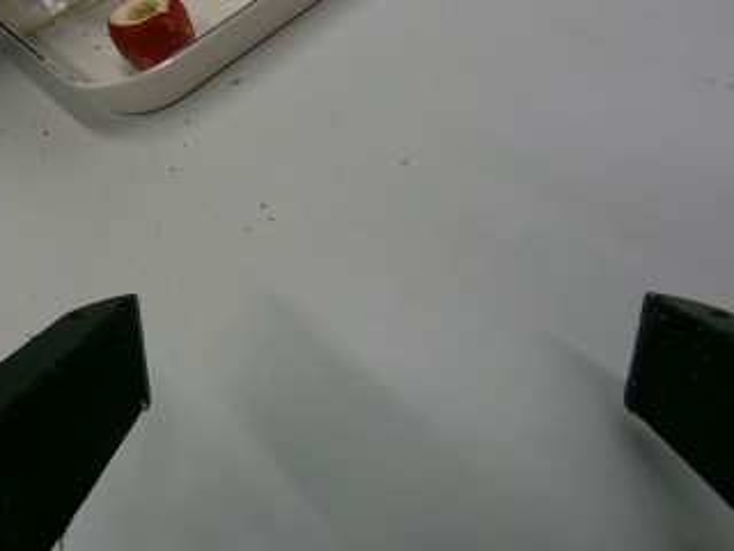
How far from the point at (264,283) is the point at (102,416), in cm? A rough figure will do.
6
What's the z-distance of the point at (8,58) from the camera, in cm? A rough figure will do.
22
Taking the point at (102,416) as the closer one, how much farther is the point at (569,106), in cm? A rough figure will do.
8
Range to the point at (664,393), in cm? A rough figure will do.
8
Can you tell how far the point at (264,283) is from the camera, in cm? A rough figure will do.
13
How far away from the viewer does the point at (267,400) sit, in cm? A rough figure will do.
12
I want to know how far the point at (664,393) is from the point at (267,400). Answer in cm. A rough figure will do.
8
